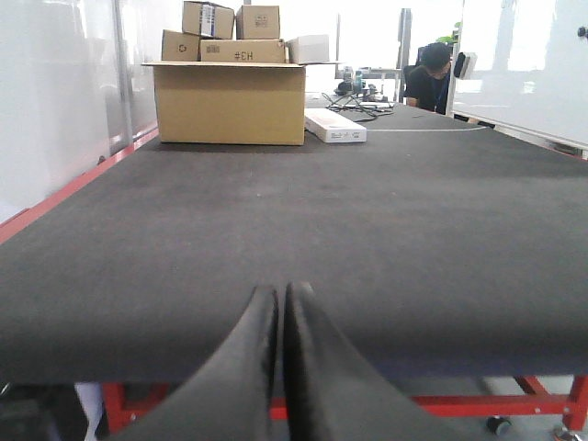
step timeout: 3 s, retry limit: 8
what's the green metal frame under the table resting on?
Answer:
The metal frame under the table is red, not green, and a caster is visible below it at the right.
For my depth test, please say which of the surface at column 137, row 344 and the cardboard box near column 231, row 103 is the farther object.
Answer:
The cardboard box near column 231, row 103.
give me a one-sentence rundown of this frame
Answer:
A large dark tabletop on a red frame fills the view, with cardboard boxes stacked toward the back left and a person in dark clothing at the far right.
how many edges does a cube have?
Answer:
12 edges
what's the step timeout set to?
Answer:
The step timeout is 3 s.
